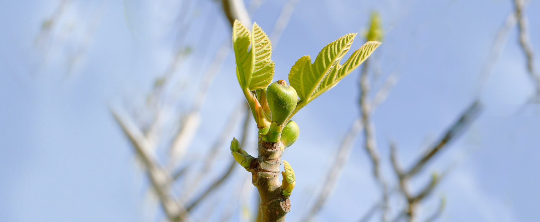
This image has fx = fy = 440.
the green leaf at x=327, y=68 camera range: 183 mm
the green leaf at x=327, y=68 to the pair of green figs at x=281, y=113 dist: 29 mm
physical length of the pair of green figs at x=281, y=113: 26 mm
